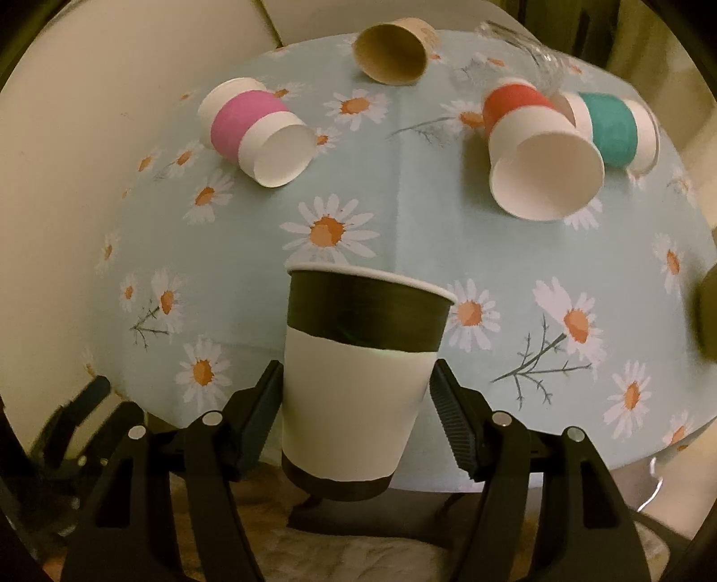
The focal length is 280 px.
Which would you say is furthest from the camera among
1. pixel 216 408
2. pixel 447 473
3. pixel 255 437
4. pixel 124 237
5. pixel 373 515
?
pixel 373 515

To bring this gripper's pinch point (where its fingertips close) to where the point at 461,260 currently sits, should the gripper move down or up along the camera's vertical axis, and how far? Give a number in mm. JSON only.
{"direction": "up", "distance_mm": 58}

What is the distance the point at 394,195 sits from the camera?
17.4 cm

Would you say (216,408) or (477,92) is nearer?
(216,408)

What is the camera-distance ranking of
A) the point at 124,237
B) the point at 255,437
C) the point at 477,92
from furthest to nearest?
the point at 124,237
the point at 477,92
the point at 255,437

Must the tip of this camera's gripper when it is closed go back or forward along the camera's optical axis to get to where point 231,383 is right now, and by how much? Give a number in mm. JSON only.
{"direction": "forward", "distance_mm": 36}

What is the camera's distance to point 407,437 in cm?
10.1

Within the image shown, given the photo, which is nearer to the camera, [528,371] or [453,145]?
[528,371]

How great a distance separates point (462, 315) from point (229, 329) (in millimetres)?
150

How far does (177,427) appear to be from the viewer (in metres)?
0.167

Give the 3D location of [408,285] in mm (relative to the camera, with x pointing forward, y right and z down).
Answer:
(86, 17, -4)

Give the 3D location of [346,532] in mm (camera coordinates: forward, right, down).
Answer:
(457, -21, 541)

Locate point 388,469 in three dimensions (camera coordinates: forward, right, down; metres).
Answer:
(0.095, 0.013, 0.069)

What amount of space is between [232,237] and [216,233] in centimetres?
2.0

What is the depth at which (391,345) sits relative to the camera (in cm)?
8.7

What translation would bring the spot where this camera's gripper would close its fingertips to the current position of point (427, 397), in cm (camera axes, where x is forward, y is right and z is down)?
(1.0, 3.8, 1.8)

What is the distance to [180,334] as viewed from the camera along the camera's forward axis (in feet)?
0.602

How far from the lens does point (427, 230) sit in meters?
0.163

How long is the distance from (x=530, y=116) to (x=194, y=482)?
0.199m

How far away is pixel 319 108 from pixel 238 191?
0.112 m

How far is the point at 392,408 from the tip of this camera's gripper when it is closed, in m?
0.041

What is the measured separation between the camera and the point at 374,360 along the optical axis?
86mm

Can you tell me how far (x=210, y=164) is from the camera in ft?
0.744

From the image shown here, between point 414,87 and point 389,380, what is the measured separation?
0.259m

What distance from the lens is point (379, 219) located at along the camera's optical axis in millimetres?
171

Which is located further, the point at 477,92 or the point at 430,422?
the point at 477,92

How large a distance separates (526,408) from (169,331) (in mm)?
259
